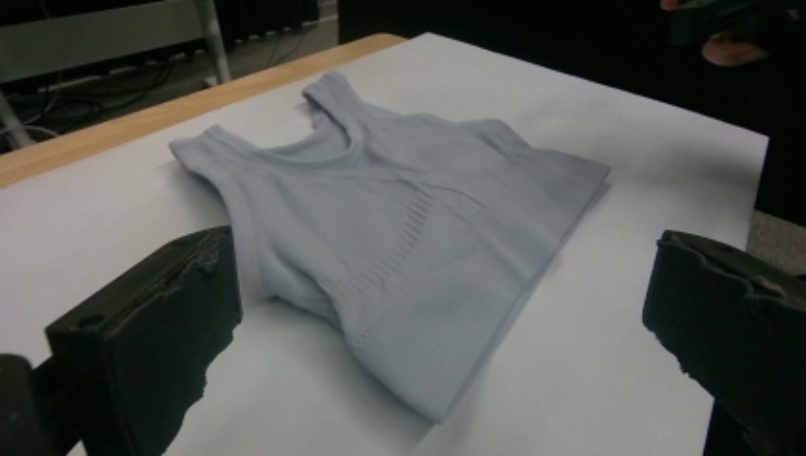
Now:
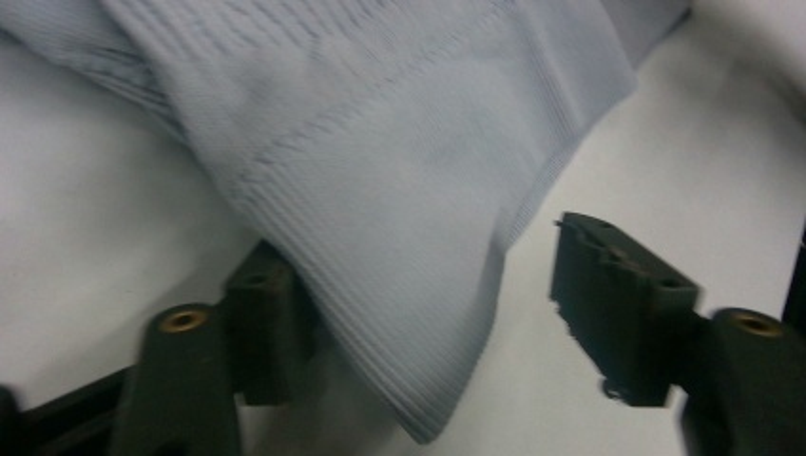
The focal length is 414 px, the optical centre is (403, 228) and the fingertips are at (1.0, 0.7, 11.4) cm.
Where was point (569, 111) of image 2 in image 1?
[519, 270]
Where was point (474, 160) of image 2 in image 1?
[464, 308]
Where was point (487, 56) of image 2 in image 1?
[466, 256]
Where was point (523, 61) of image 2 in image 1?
[487, 252]
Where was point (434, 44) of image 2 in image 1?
[436, 260]
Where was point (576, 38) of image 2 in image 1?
[511, 235]
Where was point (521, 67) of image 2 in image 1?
[486, 255]
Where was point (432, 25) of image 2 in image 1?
[434, 252]
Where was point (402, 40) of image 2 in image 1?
[420, 265]
